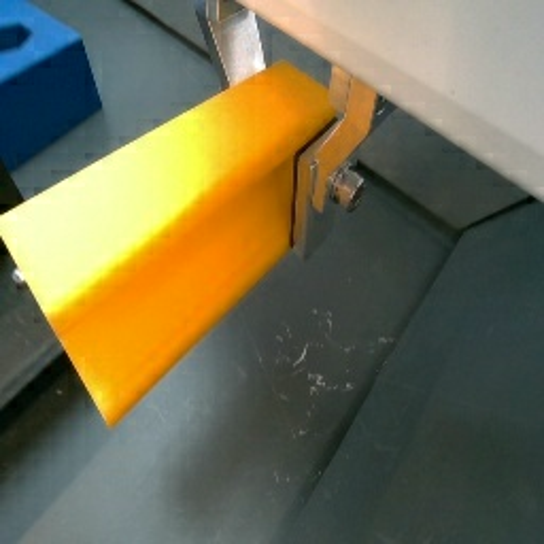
Q1. Please tell me the depth of point (x=88, y=92) as seen from the camera. No need to be exact. Use a full sentence.
A1. From the lens, point (x=88, y=92) is about 12 in away.

Q2. Can you see whether point (x=315, y=409) or point (x=115, y=394) is farther from the camera? Use a full sentence.
A2. In this photo, of point (x=315, y=409) and point (x=115, y=394), the more distant one is point (x=315, y=409).

Q3. For this image, determine the depth of point (x=502, y=375). No need to be exact. Use a full sentence.
A3. The camera is separated from point (x=502, y=375) by 6 in.

Q4. quick q: point (x=26, y=75) under 7 in from the cam? Write 1 for yes and 0 for no.
A4. 0

Q5. If you stretched a string from point (x=502, y=375) straight to point (x=88, y=92), how long would it be? No need to be exact. Use a full sentence.
A5. Between point (x=502, y=375) and point (x=88, y=92), the distance is 13 in.

